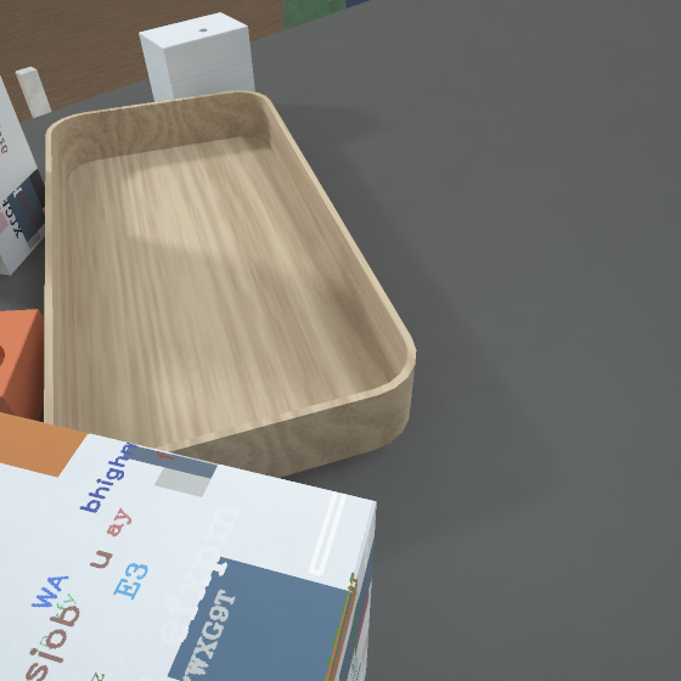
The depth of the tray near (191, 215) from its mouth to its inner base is 0.038m.
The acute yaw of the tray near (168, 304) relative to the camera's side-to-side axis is 71°.
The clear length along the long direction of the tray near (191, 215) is 0.328m.
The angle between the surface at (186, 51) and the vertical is 0°.
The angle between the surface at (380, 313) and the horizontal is 89°.
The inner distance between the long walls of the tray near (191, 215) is 0.160m.
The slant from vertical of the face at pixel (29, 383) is 0°.
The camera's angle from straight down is 45°.
